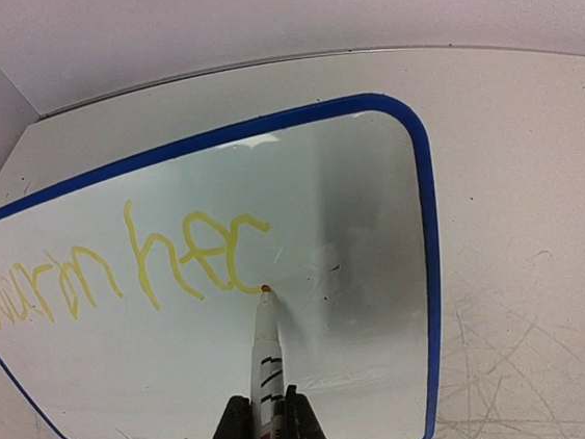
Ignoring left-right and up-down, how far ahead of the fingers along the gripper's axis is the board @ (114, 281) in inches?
Approx. 2.8 inches
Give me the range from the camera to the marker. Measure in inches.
Approx. 3.6 inches
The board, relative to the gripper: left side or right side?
Left
